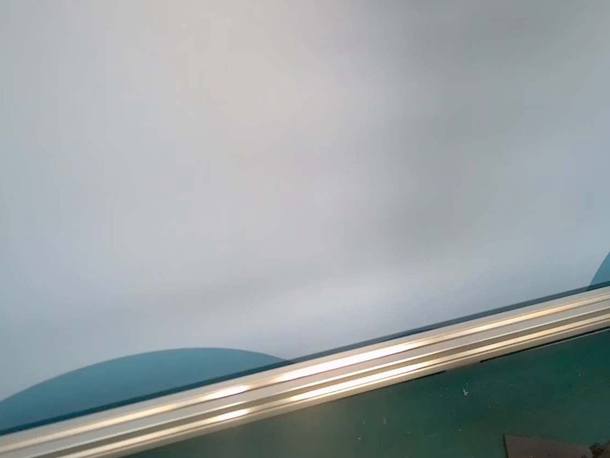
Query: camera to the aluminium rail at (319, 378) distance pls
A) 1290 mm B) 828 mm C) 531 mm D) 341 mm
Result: D
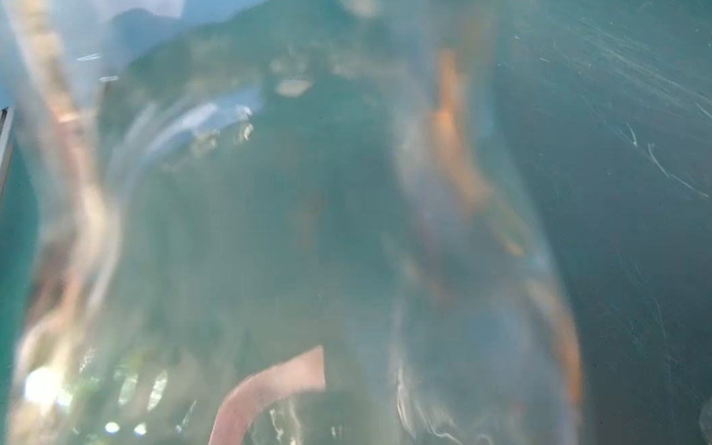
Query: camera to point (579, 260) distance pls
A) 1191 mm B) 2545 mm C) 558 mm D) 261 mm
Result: D
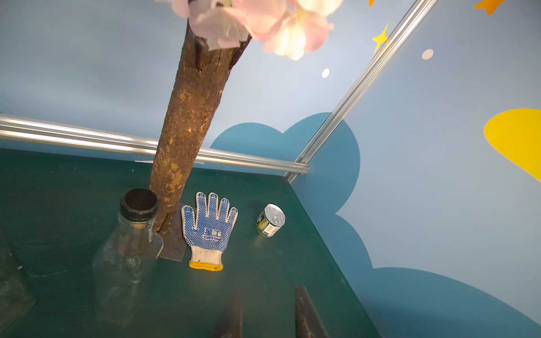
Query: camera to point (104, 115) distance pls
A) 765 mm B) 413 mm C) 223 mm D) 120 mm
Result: B
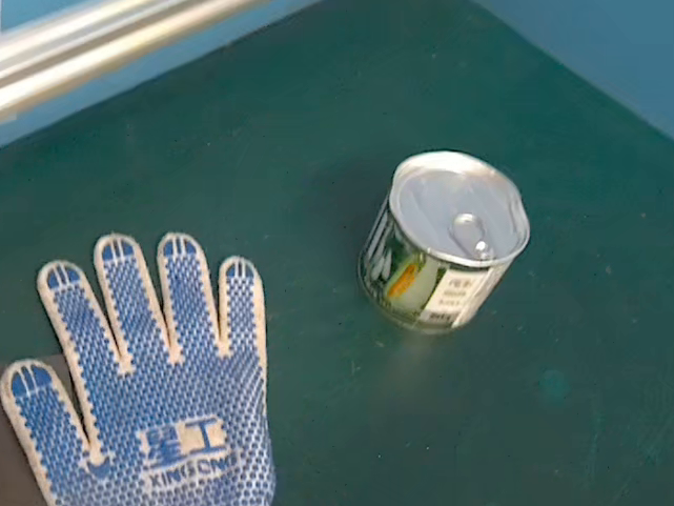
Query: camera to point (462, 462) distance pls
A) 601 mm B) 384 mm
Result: B
